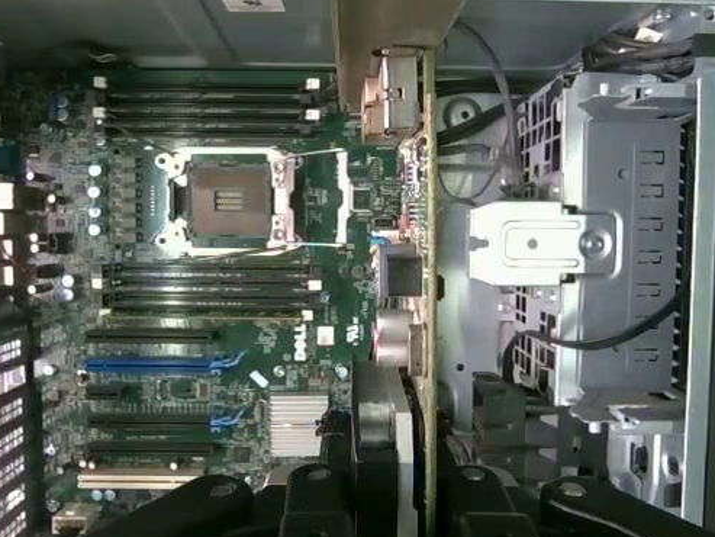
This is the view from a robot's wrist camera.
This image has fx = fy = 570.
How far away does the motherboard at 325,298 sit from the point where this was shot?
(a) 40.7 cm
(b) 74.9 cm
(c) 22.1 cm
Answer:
a
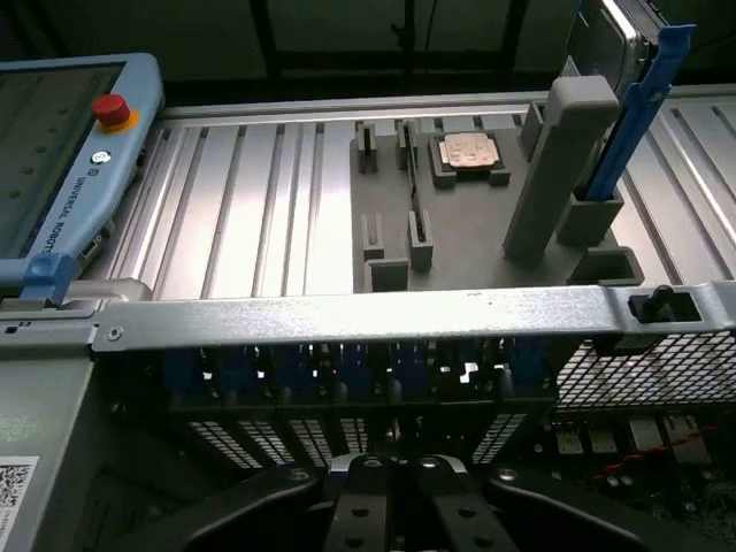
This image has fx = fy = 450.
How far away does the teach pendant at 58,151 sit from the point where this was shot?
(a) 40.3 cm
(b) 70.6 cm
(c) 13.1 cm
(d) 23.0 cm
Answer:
a
